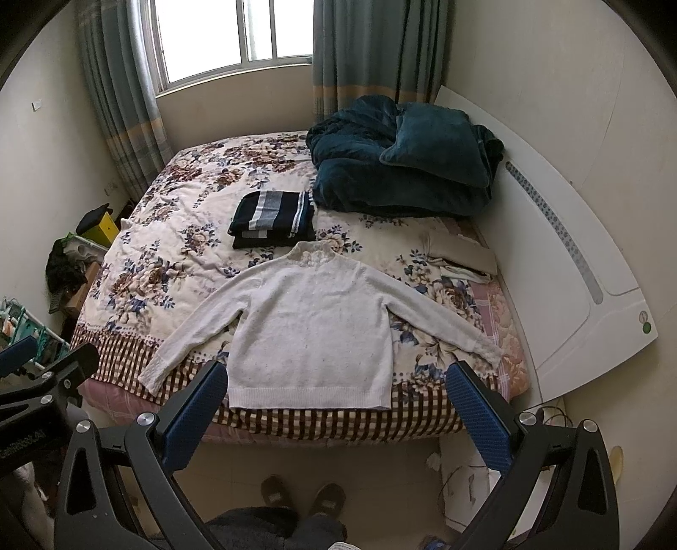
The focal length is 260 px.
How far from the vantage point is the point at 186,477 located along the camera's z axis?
645 mm

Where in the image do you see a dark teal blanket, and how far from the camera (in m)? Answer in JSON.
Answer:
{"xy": [402, 165], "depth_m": 0.662}

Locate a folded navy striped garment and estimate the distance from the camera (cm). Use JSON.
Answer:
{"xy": [273, 218], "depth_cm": 69.7}

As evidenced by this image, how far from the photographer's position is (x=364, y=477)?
70.8 centimetres

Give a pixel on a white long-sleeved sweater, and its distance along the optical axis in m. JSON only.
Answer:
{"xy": [313, 326], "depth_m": 0.565}

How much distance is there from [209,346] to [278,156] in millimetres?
867

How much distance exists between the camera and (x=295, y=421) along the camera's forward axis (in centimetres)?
45.1

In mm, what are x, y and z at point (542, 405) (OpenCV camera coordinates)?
(519, 304, 464)

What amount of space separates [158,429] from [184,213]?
94.2 centimetres

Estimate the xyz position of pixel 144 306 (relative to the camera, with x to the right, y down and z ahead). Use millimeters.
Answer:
(-526, 56, 577)

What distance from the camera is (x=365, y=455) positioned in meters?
0.755

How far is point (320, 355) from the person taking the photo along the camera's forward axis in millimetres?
526

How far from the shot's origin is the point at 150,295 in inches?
23.63

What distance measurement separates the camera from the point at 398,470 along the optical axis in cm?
72.0

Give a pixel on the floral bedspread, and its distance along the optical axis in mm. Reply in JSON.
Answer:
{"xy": [169, 254], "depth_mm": 691}

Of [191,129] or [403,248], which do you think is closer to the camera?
[403,248]

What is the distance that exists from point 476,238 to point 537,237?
9.98 inches

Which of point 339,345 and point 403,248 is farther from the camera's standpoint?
point 403,248

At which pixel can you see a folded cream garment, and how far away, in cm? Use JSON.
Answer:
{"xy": [461, 254], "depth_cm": 70.9}

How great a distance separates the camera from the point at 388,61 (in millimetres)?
938

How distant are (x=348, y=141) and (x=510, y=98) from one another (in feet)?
1.953

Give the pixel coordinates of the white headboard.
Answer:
(571, 254)

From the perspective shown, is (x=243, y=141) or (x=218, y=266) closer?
(x=218, y=266)
